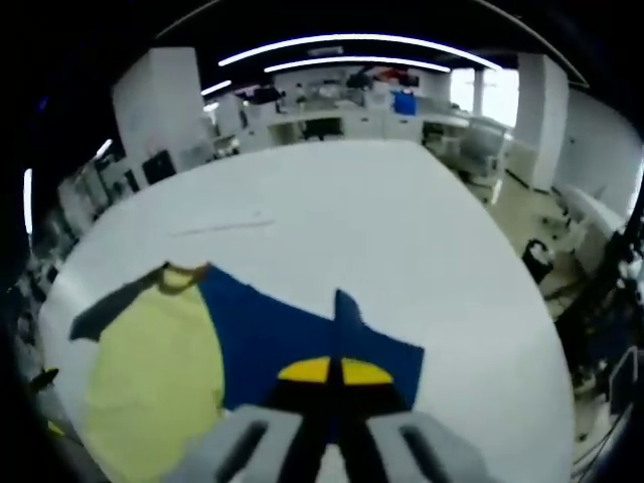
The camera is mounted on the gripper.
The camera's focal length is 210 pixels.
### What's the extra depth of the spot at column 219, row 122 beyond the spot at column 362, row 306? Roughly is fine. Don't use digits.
One thousand five hundred thirteen millimetres.

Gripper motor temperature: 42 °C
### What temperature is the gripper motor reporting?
The gripper motor is reporting 42 °C.

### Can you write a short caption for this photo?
A robot gripper reaches over a shirt spread out on a white table in an office.

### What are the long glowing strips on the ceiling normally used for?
They are used to light up the room.

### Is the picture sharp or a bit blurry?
It's a bit blurry, with little fine detail visible.

